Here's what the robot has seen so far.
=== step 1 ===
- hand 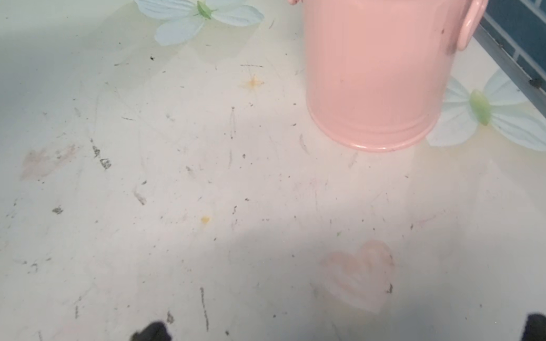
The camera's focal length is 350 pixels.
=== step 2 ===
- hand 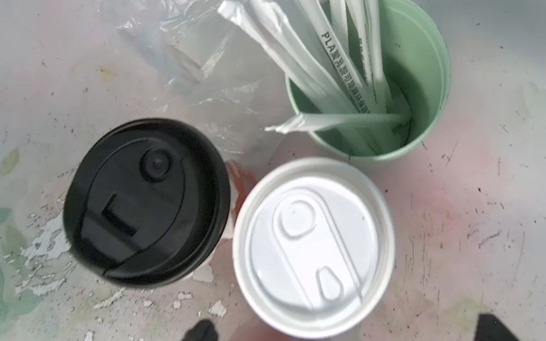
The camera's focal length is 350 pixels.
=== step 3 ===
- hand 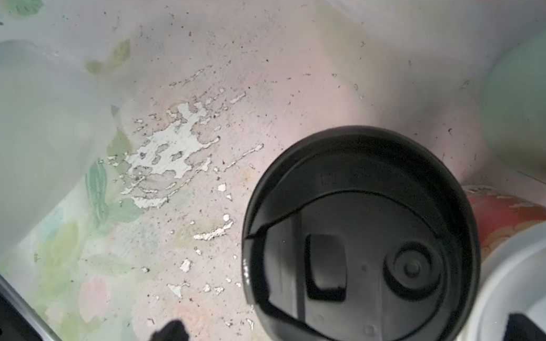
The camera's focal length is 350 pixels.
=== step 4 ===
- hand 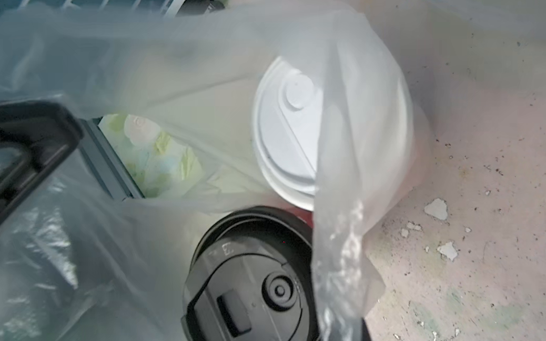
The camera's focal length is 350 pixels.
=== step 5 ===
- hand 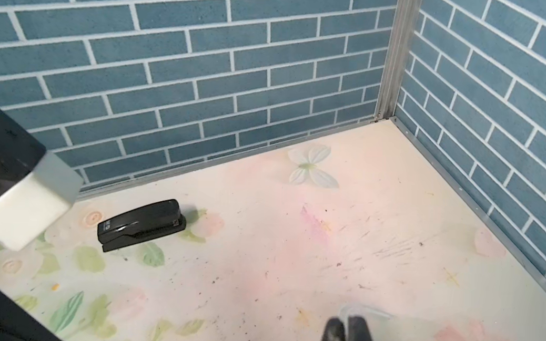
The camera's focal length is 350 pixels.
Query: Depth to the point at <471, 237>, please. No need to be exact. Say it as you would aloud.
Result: Fifty-four centimetres
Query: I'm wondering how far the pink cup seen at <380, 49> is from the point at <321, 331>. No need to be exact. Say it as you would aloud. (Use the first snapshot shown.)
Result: Thirteen centimetres
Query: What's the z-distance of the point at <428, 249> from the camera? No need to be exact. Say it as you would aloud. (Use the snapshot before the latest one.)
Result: Thirty-two centimetres
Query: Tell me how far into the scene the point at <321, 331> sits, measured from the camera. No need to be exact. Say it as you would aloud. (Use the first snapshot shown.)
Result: Seventeen centimetres
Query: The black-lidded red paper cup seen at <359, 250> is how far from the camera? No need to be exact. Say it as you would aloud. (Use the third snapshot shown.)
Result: Twelve centimetres
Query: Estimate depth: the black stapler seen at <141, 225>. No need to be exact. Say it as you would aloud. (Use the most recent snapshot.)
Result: Fifty-three centimetres
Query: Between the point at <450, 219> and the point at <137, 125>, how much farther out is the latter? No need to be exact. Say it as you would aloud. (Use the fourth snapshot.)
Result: Twenty-six centimetres
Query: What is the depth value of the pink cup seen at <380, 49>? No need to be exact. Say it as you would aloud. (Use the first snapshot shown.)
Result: Sixteen centimetres
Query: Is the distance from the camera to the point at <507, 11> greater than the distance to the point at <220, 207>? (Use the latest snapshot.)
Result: Nope
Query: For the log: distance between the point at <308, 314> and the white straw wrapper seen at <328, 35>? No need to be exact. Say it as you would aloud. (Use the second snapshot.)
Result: Fifteen centimetres
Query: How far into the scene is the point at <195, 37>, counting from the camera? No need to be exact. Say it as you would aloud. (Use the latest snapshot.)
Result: Fifty-four centimetres
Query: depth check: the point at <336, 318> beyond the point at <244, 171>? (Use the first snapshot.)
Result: Nope
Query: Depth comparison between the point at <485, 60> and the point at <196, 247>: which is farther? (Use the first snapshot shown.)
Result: The point at <485, 60>
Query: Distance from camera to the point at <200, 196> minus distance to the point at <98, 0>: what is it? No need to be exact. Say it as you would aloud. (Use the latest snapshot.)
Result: Thirteen centimetres
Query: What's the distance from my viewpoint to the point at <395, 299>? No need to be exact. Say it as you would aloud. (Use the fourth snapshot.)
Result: Thirty-four centimetres
